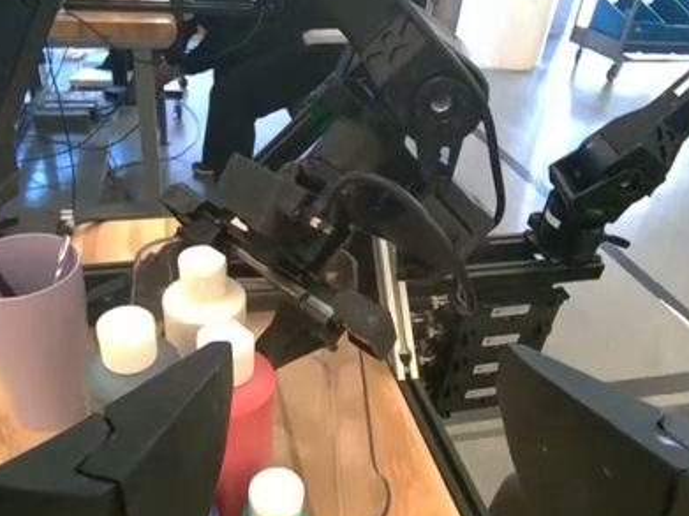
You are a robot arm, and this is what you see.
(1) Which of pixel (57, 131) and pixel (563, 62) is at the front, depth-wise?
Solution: Pixel (57, 131).
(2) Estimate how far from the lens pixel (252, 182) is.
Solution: 31.7 cm.
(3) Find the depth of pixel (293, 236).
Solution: 33.9 cm.
